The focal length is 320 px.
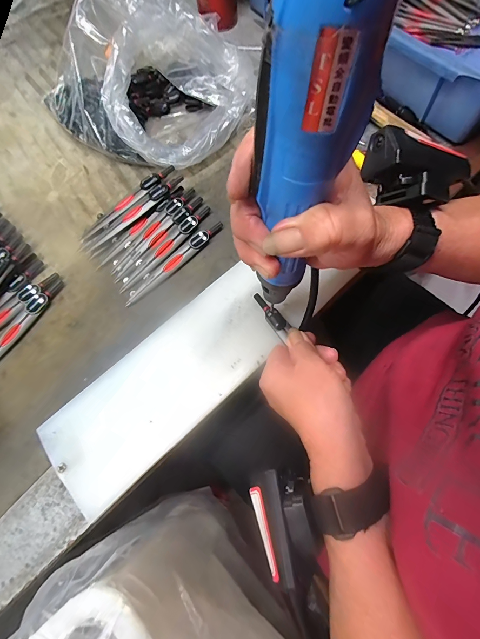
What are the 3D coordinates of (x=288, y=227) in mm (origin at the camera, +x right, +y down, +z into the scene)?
(24, -45, 152)

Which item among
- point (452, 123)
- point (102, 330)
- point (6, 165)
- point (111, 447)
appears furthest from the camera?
point (6, 165)

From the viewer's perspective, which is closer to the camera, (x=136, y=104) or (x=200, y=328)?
(x=200, y=328)

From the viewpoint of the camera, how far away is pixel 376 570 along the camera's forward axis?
0.186 meters

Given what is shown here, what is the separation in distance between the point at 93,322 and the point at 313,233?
0.860 ft

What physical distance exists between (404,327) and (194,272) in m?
0.277

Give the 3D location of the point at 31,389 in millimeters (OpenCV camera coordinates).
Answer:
(-196, 65, 309)

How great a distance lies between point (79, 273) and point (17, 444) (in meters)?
0.173

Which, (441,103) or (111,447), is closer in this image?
(111,447)

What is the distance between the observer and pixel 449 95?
336mm

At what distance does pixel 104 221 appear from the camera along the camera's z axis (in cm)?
35.2

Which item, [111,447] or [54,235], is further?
[54,235]

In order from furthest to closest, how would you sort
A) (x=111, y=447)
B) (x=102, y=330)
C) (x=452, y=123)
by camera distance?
1. (x=452, y=123)
2. (x=102, y=330)
3. (x=111, y=447)

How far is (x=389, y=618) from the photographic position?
177 millimetres

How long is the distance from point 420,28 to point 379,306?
1.374ft

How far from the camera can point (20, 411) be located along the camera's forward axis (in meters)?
0.302

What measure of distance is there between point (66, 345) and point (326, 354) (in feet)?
0.821

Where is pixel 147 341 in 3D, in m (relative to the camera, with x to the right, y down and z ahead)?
(-0.090, 0.021, 0.314)

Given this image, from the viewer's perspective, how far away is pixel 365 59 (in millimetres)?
93

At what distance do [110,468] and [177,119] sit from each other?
0.414 metres

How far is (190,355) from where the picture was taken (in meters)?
0.302

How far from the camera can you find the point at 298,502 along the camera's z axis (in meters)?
0.208

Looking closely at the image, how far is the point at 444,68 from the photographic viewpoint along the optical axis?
0.317 m
